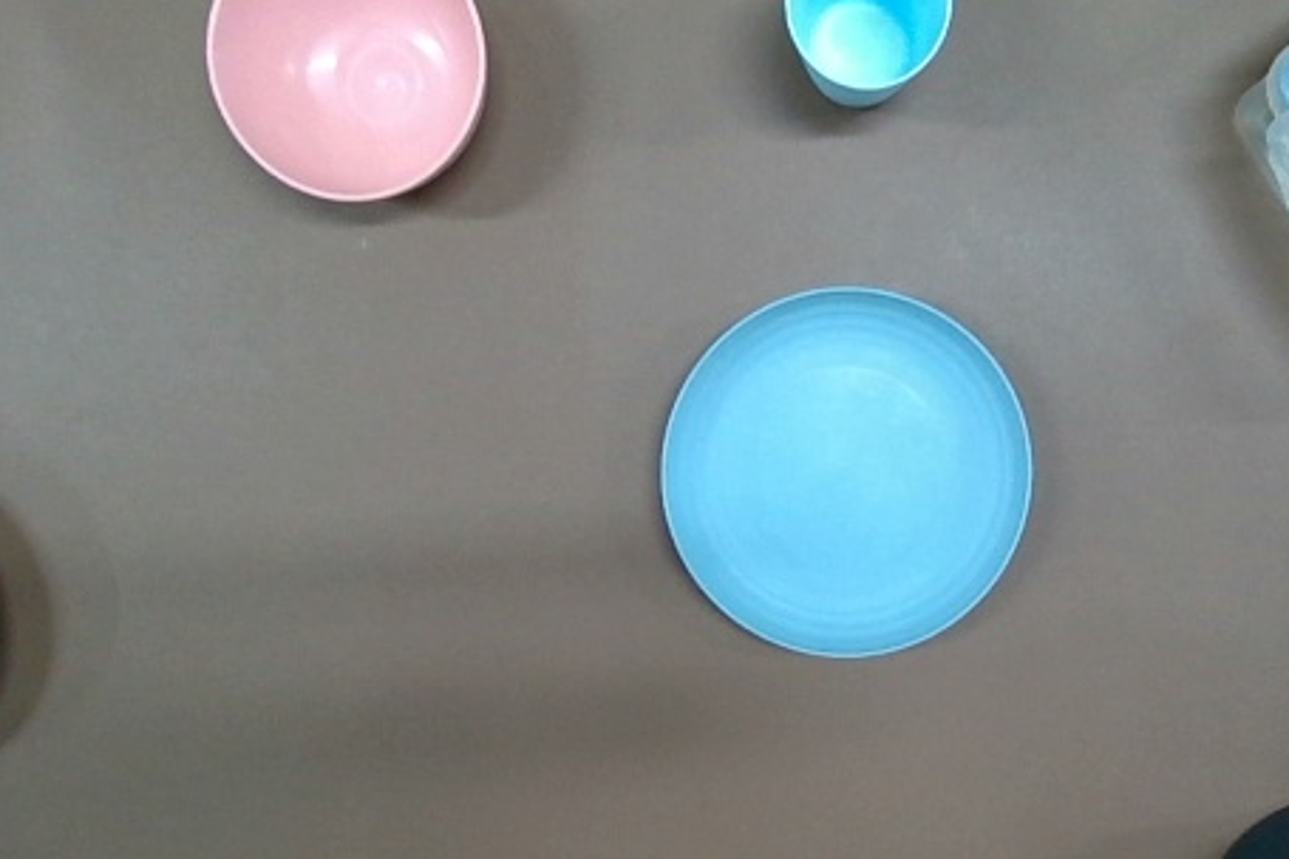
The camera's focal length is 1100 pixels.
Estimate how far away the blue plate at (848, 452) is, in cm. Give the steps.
True span: about 20.0 cm
Edge pixels: (847, 290), (847, 656)
Span in the image = 656 - 290 = 366 px
Distance = focal length * true span / span in the image = 1100 * 20.0 / 366 = 60.1 cm
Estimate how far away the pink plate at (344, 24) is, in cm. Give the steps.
True span: about 13.3 cm
Edge pixels: (208, 53), (485, 53)
Span in the image = 485 - 208 = 277 px
Distance = focal length * true span / span in the image = 1100 * 13.3 / 277 = 52.8 cm
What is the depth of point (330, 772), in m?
0.638
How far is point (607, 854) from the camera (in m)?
0.644
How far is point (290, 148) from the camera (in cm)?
55.3
